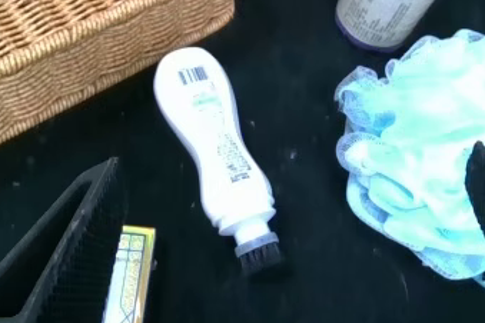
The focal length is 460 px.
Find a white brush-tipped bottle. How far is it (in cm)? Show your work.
Position in the image: (192, 89)
Endpoints: (176, 50), (263, 268)
Size in pixels = √((263 − 176)² + (268 − 50)²) = 235 px
Real size ≈ 14.8 cm
Depth = focal length × real size / size in pixels = 460 × 14.8 / 235 = 29.0 cm
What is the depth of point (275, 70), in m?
0.347
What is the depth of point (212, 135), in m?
0.280
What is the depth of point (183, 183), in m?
0.302
